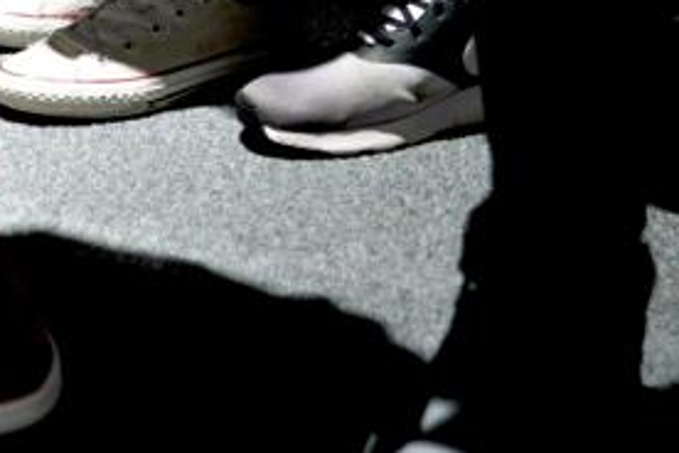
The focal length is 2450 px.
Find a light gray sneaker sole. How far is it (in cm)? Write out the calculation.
Pixel: (389, 129)
Opposite edges: (271, 141), (480, 112)
Size in the image = sqrt((480 - 271)^2 + (141 - 112)^2) = 211 px
Real size ≈ 17.1 cm
Depth = focal length * real size / size in the image = 2450 * 17.1 / 211 = 198.6 cm
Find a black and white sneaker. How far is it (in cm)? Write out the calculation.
Pixel: (382, 80)
Opposite edges: (269, 139), (471, 30)
Size in the image = sqrt((471 - 269)^2 + (139 - 30)^2) = 230 px
Real size ≈ 18.5 cm
Depth = focal length * real size / size in the image = 2450 * 18.5 / 230 = 197.1 cm
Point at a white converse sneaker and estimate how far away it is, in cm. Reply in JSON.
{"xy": [136, 48], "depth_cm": 204.6}
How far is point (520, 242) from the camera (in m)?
1.499
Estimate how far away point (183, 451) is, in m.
1.622
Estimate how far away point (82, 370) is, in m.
1.695
